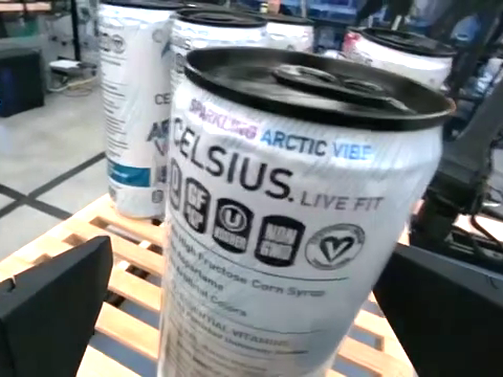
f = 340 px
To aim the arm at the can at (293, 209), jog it zero centimetres right and three centimetres up.
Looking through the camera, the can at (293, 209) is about six centimetres away.
